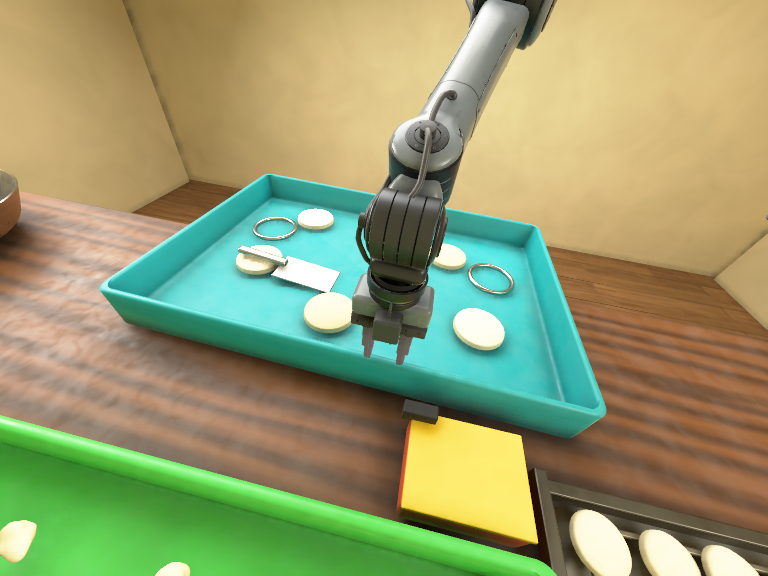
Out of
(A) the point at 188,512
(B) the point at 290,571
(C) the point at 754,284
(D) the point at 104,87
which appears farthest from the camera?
(C) the point at 754,284

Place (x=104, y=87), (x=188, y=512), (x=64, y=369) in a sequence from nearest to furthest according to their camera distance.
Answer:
1. (x=188, y=512)
2. (x=64, y=369)
3. (x=104, y=87)

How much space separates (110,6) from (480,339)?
9.794 ft

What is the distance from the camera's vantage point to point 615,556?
1.088ft

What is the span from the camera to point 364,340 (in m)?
0.394

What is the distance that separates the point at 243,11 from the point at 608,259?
324.0cm

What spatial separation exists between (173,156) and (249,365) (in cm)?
282.2

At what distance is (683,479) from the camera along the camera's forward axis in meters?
0.441

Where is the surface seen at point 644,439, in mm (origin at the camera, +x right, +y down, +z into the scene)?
(444, 258, 481)

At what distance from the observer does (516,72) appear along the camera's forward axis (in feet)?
5.739

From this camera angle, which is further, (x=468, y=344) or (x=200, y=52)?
(x=200, y=52)

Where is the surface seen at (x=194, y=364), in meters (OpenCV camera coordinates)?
(-0.336, 0.135, 0.500)

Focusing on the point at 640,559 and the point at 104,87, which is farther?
the point at 104,87

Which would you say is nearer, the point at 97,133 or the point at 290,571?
the point at 290,571

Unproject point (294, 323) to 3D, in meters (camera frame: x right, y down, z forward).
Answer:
(-0.181, 0.072, 0.573)

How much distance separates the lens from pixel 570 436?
45.8cm

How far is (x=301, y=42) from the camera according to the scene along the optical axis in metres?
1.856

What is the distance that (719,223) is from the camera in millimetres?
2082

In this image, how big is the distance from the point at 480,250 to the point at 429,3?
5.630 ft

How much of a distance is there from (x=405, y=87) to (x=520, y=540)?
2281 millimetres

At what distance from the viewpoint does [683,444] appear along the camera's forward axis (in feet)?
1.580

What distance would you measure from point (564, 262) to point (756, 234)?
1313 millimetres

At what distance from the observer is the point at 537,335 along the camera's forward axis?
2.013 ft
